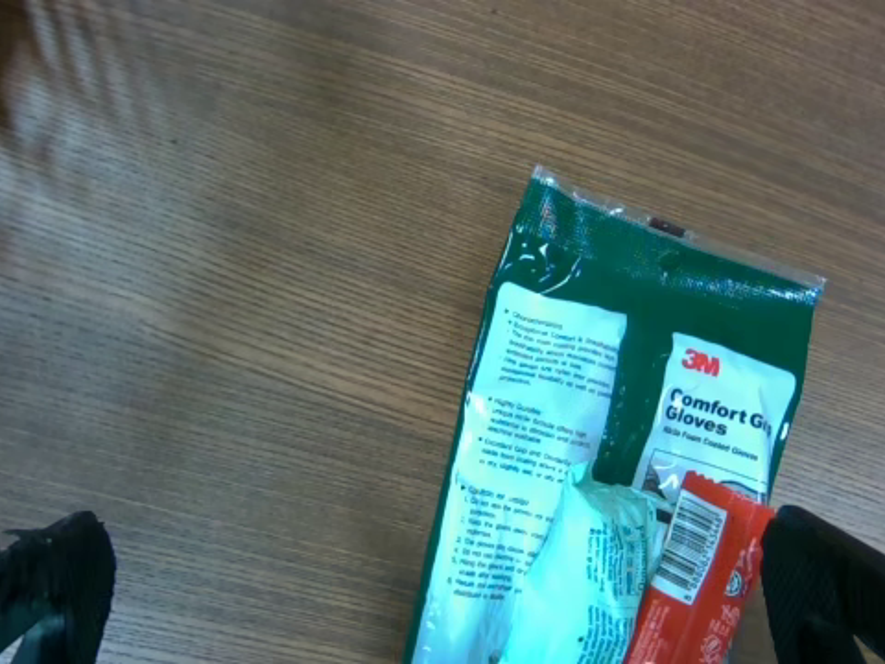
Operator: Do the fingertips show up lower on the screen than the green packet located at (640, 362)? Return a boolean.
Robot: True.
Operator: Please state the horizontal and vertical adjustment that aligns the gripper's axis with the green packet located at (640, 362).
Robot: Aligning the claw with the green packet located at (640, 362) in the end effector's frame takes 74 mm right and 40 mm down.
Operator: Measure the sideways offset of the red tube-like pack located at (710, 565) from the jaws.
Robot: For the red tube-like pack located at (710, 565): 83 mm right.
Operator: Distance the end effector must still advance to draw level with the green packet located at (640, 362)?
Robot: 132 mm forward.
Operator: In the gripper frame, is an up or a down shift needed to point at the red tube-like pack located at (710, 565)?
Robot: To aim directly at the red tube-like pack located at (710, 565), the end effector must shift, in its own frame, down.
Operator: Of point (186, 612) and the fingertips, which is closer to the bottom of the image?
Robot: Point (186, 612) is closer to the bottom edge than the fingertips.
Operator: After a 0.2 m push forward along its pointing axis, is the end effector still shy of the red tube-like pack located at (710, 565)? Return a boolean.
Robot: false
